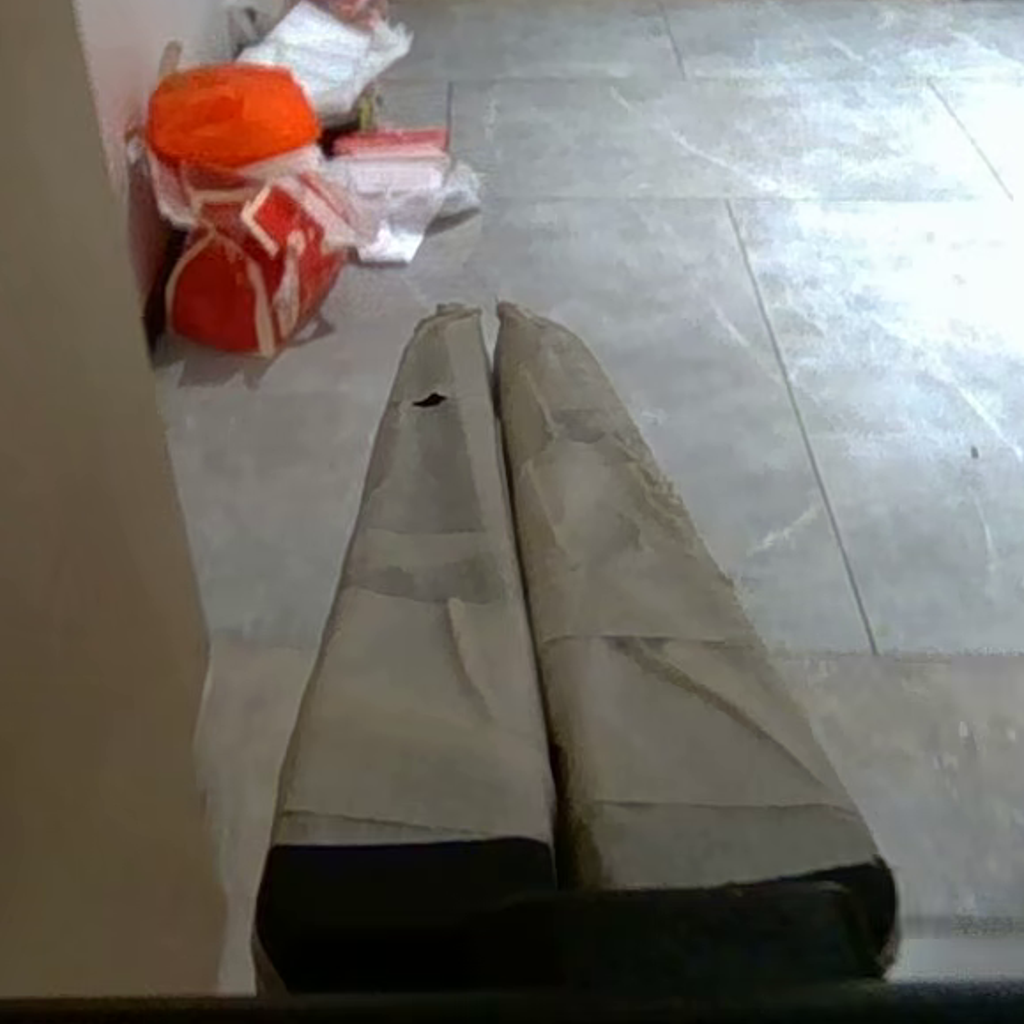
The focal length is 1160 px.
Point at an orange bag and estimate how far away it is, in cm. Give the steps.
Position in the image: (232, 115)
Edges: (147, 133), (306, 101)
Apparent size = sqrt((306 - 147)**2 + (133 - 101)**2) = 162 px
Real size ~ 18.1 cm
Depth = focal length * real size / apparent size = 1160 * 18.1 / 162 = 129.6 cm
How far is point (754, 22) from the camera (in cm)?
215.3
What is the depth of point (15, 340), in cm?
46.9
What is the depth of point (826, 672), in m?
1.02
